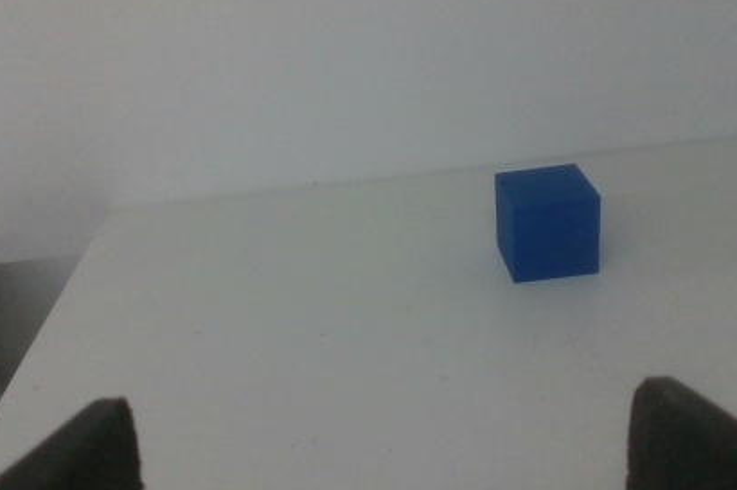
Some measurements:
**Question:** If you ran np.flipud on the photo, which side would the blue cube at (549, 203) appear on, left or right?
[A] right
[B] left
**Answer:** [A] right

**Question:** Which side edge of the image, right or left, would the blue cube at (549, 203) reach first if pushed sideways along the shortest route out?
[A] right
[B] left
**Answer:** [A] right

